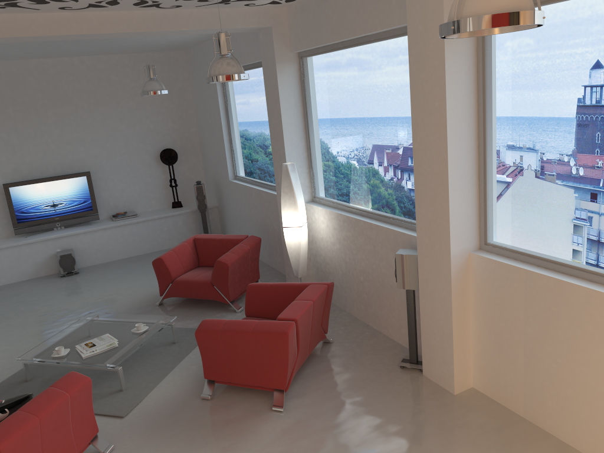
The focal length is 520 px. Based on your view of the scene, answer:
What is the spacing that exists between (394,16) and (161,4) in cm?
229

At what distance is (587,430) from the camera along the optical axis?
348 centimetres

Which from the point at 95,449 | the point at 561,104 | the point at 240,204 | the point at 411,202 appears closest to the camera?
the point at 561,104

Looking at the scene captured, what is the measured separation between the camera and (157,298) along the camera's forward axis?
23.6 ft

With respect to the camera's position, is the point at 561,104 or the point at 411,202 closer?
the point at 561,104

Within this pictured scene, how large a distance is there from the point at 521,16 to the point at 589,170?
1.78 metres

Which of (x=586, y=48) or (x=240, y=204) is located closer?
(x=586, y=48)

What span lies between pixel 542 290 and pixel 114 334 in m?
4.14

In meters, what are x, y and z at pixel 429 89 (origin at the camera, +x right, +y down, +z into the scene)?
(0.95, -1.01, 3.88)

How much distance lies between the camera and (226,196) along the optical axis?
934cm

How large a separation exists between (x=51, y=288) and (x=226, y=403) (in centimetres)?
483

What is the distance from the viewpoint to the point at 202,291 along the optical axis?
6525mm

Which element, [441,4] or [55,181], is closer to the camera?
[441,4]

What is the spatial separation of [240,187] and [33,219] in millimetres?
3595

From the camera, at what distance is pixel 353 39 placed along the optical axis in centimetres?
512

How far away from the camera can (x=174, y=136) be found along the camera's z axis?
9.93 m

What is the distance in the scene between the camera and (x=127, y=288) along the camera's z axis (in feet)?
25.3

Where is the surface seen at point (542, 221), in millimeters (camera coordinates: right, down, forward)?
(1665, -35, 3624)

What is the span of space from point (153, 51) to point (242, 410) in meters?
7.16

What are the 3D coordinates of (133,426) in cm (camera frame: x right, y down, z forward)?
(-140, 167, 436)

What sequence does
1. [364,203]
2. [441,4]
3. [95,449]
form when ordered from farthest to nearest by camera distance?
[364,203] > [95,449] > [441,4]

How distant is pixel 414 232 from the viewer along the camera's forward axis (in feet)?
15.8

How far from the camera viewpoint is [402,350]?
5.16m
